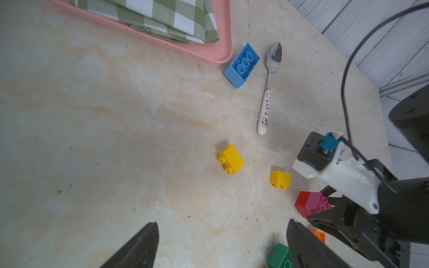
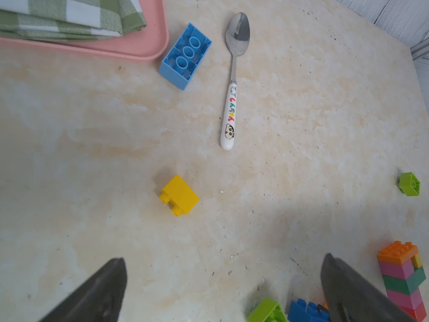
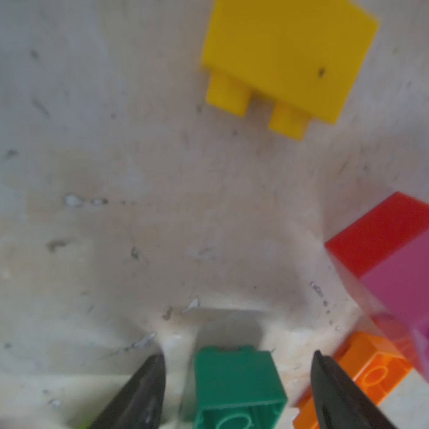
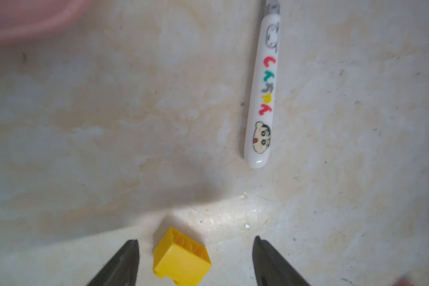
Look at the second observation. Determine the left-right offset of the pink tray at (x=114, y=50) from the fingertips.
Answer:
Left by 10.4 cm
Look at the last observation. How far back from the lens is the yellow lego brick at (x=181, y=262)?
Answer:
10.3 cm
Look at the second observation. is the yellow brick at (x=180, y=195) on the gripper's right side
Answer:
No
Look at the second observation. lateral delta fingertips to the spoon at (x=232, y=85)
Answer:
Right by 1.8 cm
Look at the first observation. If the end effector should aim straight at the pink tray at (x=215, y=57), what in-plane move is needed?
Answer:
Left by 0.5 cm, up by 9.2 cm
